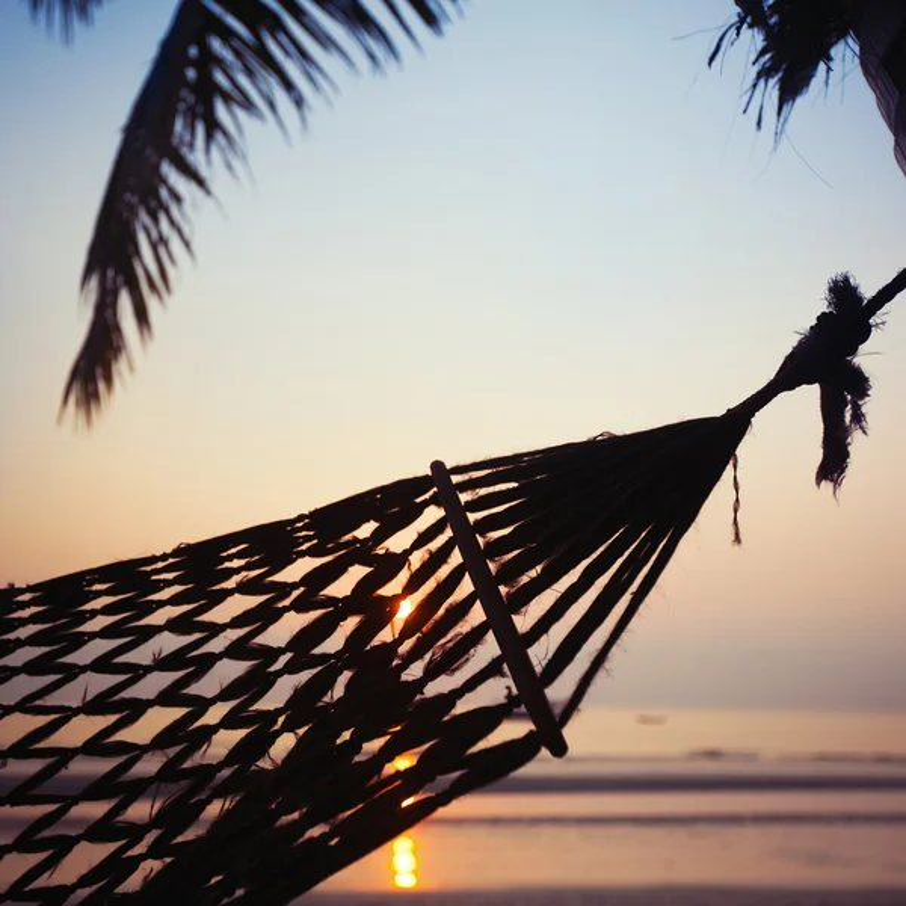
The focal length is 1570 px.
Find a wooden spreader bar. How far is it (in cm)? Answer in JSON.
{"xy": [497, 615], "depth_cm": 278.7}
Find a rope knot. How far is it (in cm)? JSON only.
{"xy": [835, 372], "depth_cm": 307.9}
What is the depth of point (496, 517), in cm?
300.4
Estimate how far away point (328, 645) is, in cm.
299.3
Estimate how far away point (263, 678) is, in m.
2.994
